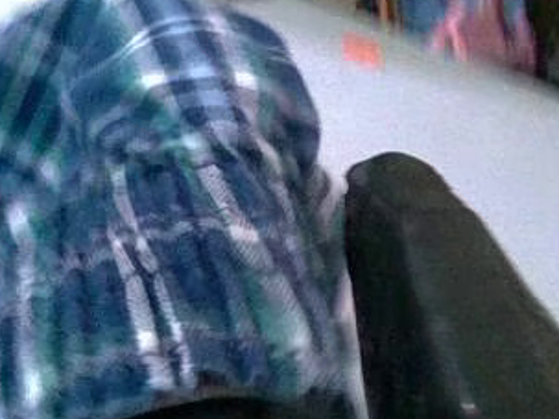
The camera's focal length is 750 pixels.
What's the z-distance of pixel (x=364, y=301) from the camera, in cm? approximately 7.9 cm
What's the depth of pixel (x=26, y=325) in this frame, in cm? approximately 7.0 cm
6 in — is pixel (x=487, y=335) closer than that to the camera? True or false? true
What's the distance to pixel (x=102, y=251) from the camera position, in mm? approximately 71 mm
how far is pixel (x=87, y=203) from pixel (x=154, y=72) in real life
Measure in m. approximately 0.028 m
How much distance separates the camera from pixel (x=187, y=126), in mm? approximately 84 mm
